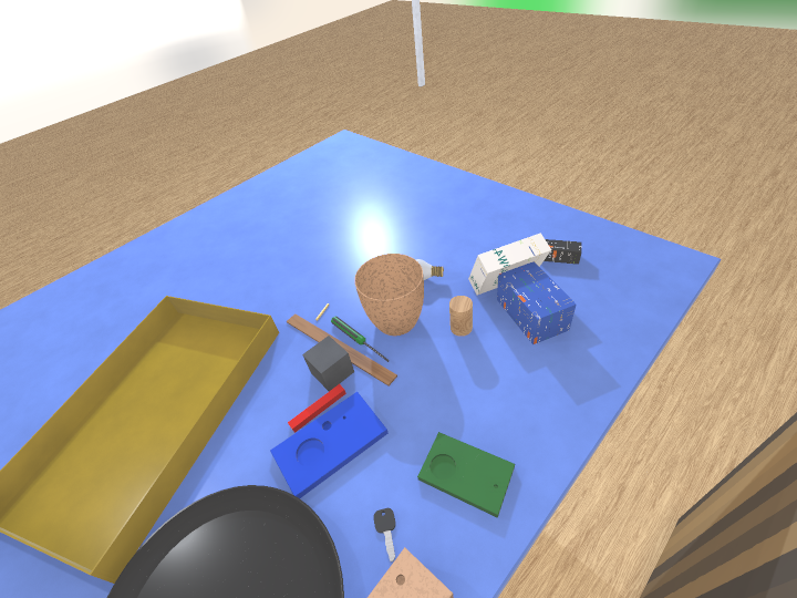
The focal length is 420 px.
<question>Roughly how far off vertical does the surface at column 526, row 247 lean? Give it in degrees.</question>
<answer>approx. 68°</answer>
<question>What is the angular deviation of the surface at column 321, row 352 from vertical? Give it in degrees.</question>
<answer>approx. 90°</answer>
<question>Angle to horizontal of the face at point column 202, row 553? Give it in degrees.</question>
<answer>approx. 0°</answer>
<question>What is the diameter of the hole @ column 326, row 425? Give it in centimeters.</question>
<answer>approx. 1.1 cm</answer>
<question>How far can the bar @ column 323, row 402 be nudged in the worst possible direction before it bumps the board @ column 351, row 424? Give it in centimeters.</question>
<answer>approx. 0.7 cm</answer>
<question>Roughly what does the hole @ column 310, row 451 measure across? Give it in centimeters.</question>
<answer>approx. 3.2 cm</answer>
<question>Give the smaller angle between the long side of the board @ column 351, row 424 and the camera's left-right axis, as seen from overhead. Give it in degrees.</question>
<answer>approx. 36°</answer>
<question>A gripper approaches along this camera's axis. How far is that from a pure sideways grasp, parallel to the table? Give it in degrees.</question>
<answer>approx. 45°</answer>
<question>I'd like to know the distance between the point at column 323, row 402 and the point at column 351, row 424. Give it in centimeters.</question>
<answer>approx. 4.8 cm</answer>
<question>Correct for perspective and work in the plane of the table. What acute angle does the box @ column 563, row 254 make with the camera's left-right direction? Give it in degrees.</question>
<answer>approx. 16°</answer>
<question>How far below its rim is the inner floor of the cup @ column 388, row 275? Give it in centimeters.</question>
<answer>approx. 8.2 cm</answer>
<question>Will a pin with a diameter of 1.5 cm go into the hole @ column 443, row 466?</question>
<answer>yes</answer>
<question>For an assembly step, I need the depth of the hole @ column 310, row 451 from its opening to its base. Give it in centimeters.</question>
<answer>approx. 0.5 cm</answer>
